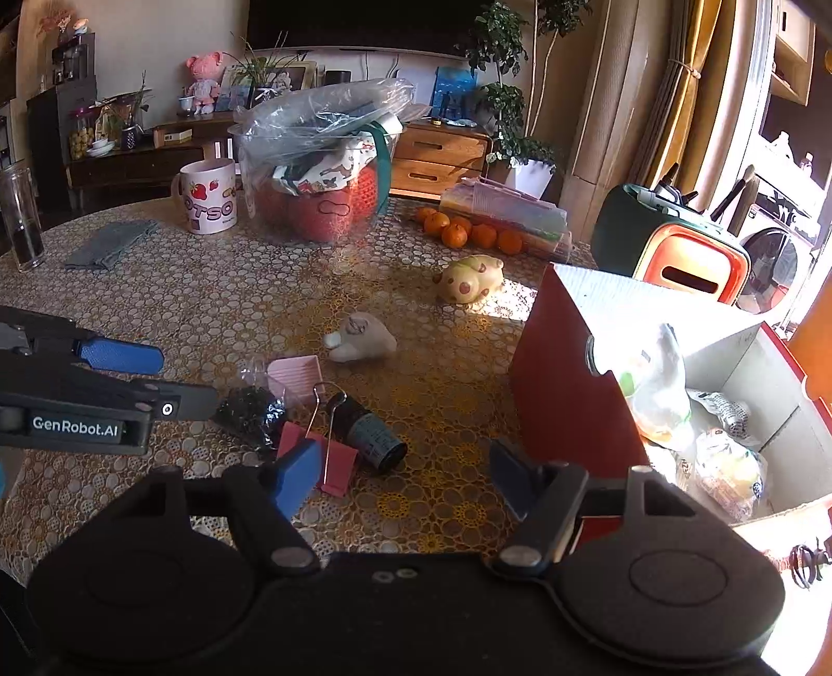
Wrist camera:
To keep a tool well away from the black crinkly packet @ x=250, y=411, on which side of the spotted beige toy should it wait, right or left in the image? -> right
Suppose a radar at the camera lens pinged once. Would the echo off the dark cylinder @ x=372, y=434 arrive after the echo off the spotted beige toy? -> no
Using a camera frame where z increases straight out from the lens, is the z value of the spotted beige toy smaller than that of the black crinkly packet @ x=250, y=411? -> no
